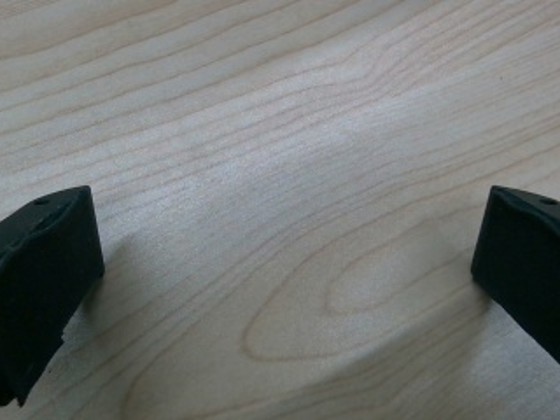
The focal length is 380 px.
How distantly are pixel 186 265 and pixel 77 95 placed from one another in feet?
0.244

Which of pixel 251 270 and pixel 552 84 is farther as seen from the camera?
pixel 552 84

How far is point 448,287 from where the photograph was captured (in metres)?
0.115

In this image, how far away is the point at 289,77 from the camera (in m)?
0.139

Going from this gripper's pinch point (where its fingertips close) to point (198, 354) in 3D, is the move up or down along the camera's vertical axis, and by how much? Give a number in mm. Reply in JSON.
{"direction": "down", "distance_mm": 38}

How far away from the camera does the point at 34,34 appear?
139mm

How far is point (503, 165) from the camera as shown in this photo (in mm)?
132

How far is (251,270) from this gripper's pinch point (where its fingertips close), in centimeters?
2.1

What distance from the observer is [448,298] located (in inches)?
4.50

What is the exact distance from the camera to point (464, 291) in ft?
0.379

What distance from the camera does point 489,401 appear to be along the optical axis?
0.344ft

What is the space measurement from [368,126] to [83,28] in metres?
0.114

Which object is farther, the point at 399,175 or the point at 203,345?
the point at 399,175

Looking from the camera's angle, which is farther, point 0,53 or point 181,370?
point 0,53

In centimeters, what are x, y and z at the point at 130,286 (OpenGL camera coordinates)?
(-4.4, -2.2, -10.9)

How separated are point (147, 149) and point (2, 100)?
5.7cm

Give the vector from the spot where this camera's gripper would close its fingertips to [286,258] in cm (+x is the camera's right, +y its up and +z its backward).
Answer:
(-0.2, -1.3, -0.3)

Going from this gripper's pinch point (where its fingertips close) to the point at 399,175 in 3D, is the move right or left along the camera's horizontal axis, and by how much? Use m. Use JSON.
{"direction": "right", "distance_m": 0.035}

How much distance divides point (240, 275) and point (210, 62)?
80 millimetres

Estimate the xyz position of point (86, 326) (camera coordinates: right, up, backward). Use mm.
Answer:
(-55, -33, -104)

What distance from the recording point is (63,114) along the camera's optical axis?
0.128m

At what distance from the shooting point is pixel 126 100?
0.131m

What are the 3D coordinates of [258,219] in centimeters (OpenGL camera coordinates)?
(-0.7, -0.3, -11.9)

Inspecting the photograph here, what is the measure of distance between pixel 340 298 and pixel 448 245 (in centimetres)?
3.9

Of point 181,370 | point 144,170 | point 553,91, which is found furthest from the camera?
point 553,91

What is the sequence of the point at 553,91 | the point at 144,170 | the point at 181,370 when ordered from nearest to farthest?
the point at 181,370 → the point at 144,170 → the point at 553,91

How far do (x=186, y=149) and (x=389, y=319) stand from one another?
3.26 inches
